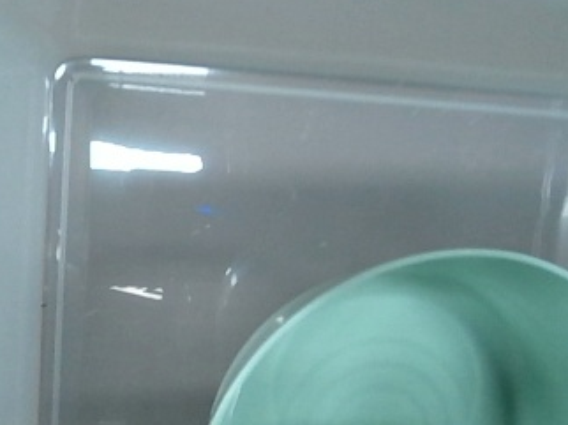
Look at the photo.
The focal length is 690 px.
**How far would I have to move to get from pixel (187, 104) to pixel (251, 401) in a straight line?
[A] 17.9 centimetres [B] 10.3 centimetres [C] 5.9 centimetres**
B

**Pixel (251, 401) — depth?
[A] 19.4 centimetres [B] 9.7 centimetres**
A

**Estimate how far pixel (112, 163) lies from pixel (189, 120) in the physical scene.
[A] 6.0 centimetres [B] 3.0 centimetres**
B

